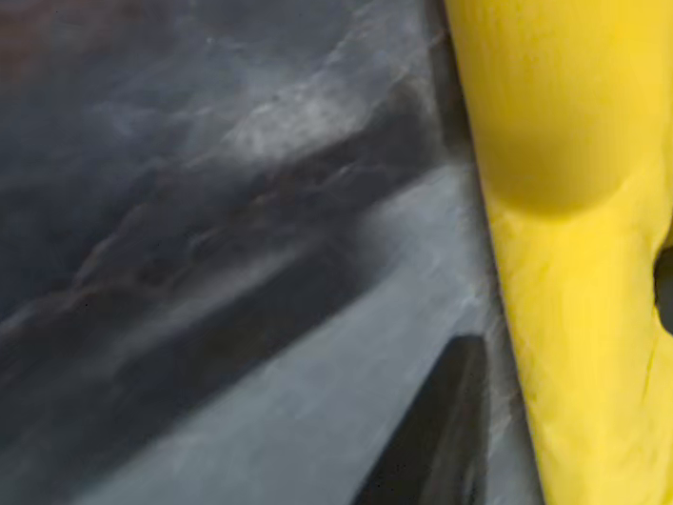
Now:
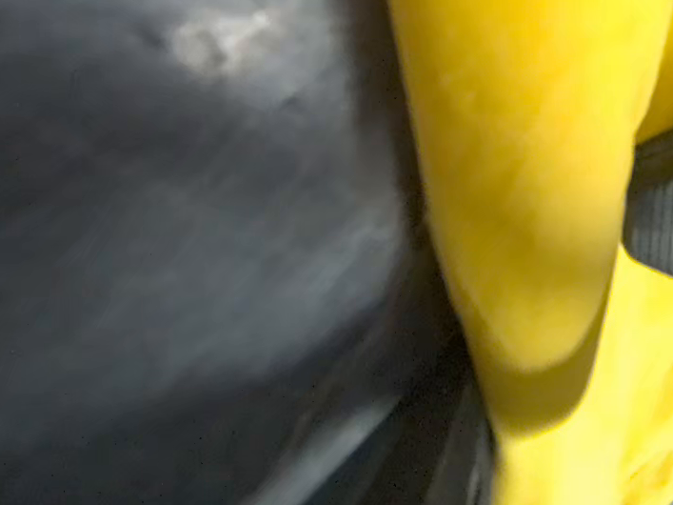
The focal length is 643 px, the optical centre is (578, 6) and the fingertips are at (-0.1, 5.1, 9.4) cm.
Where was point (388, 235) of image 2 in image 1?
[481, 302]
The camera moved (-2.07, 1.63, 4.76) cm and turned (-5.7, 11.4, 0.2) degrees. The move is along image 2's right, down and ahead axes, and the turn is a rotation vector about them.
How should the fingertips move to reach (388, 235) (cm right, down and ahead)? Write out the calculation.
Match in image 1: (481, 302)
Lens distortion: small
With the camera's turn undone = (481, 302) rotated by (5.7, -11.4, -0.2) degrees = (352, 241)
Shift in x = 352 - 388 = -36 px
Pixels from centre = 352 - 578 = -226 px
Depth = (focal length · move right - pixels from centre · move ahead) / shift = (643 · (-2.07) - (-226) · 4.76) / (-36) = (-1331.01 - (-1075.76)) / (-36) = -255.25 / (-36) = 7.1 cm
Right of the camera ≈ -2.1 cm
Down from the camera ≈ 2.4 cm
From the fingertips = (right, down, depth) - fingertips = (-2.1, 2.4, 7.1) - (-0.1, 5.1, 9.4) = (-2.0, -2.7, -2.3) cm
Would closing now pinch that exact spot? no
